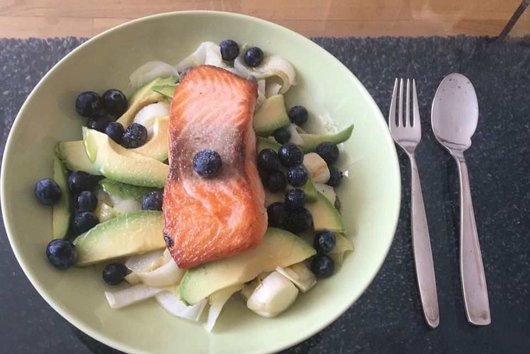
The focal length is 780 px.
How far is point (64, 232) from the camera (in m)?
0.547
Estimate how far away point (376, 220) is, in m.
0.558
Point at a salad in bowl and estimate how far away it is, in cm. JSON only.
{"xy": [200, 187], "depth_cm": 53.6}
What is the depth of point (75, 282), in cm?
53.4
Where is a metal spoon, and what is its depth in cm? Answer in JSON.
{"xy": [457, 142], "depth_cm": 64.7}
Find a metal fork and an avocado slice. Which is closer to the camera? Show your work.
Metal fork: pixel (419, 218), depth ≈ 60.5 cm
Avocado slice: pixel (244, 265), depth ≈ 52.6 cm
Depths: 52.6 < 60.5
Closer to the camera: avocado slice
